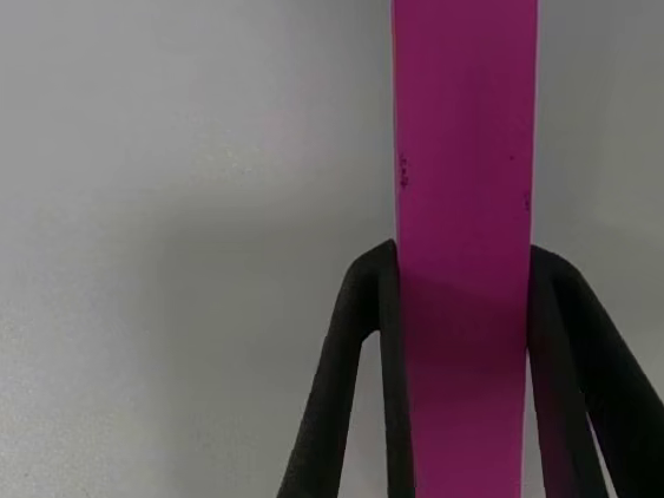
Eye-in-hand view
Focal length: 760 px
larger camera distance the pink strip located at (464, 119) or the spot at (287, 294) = the spot at (287, 294)
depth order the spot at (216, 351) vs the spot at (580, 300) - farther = the spot at (216, 351)
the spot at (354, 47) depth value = 13.4 cm
